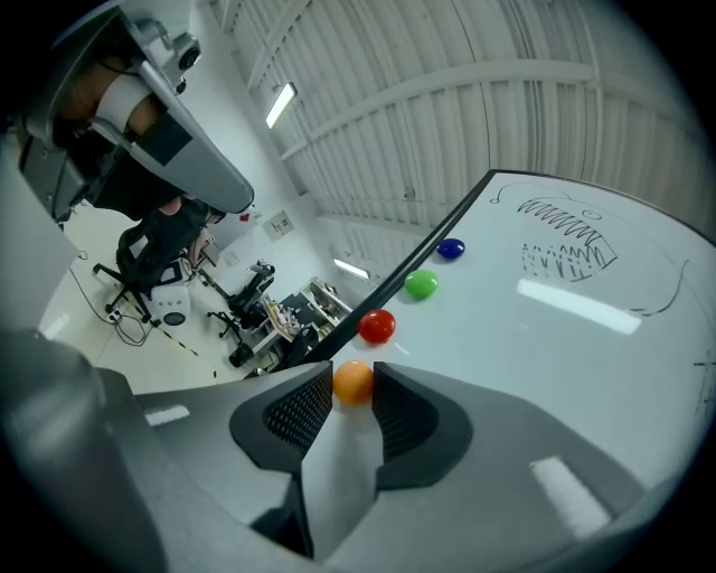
> narrower than 4 centimetres, the round green magnet?
yes
> Depth reading at the round green magnet in cm? Just the number.
14.1
